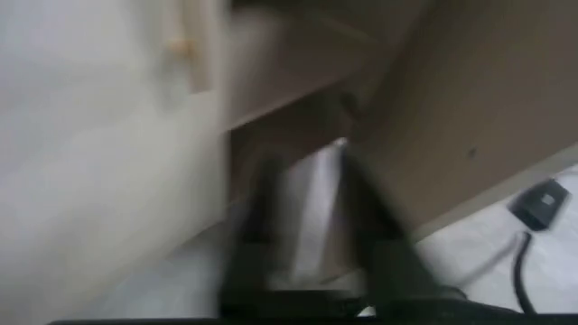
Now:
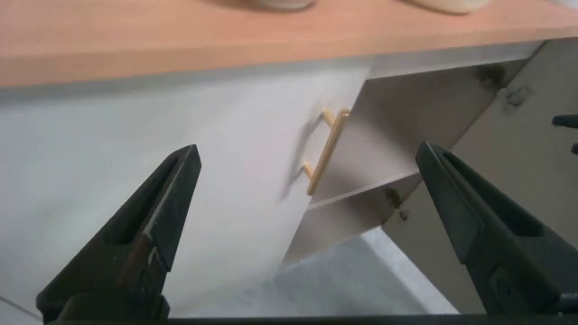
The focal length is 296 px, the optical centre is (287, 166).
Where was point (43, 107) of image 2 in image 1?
out of view
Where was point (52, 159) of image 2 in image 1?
out of view
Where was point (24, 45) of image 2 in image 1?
out of view
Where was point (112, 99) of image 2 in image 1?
out of view
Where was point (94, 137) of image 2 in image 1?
out of view
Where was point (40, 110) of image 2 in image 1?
out of view
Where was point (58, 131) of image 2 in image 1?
out of view
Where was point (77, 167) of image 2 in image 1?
out of view
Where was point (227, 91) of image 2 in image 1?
out of view
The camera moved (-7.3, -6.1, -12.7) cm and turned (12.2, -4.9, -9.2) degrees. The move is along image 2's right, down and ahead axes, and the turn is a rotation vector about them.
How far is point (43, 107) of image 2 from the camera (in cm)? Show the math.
In image 1: out of view, so can't triangulate
Depth ≈ 16.3 cm
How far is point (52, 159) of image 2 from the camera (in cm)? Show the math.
In image 1: out of view, so can't triangulate
Depth ≈ 19.2 cm
